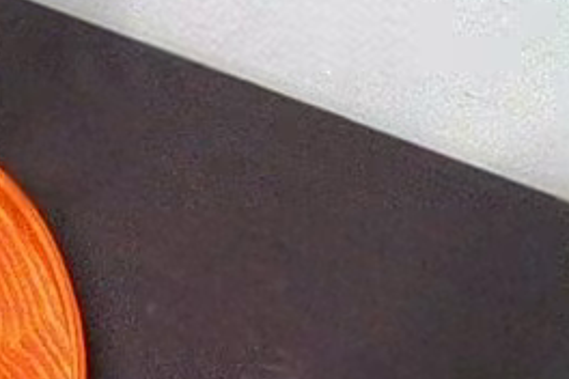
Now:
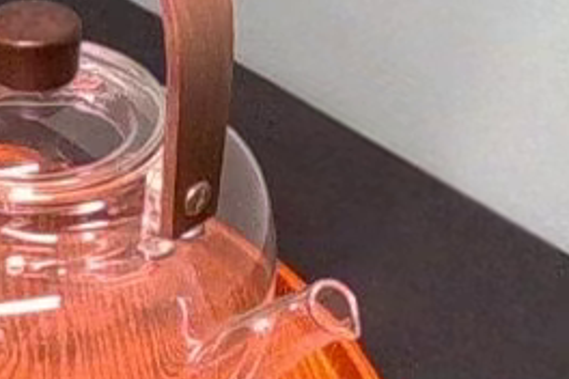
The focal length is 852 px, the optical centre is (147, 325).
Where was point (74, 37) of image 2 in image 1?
out of view
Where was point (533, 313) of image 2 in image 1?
[194, 132]
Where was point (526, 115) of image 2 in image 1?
out of view
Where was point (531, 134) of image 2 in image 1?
out of view
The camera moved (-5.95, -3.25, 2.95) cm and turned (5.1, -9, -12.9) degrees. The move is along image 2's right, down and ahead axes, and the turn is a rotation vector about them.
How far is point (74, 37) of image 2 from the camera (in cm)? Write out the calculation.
Same point in image 1: out of view, so can't triangulate
Depth by eye ~ 22.5 cm
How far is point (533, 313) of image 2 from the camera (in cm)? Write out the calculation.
Same point in image 1: (194, 132)
Lens distortion: small
Corrected for the turn = (194, 132) rotated by (-5.1, 9, 12.9) degrees = (362, 237)
Parallax in x = 362 - 533 = -171 px
Pixels from centre = 362 - 147 = 215 px
Depth = (focal length * move right - pixels from centre * move ahead) / parallax = (852 * (-5.95) - 215 * 2.95) / (-171) = (-5069.4 - 634.25) / (-171) = -5703.65 / (-171) = 33.4 cm
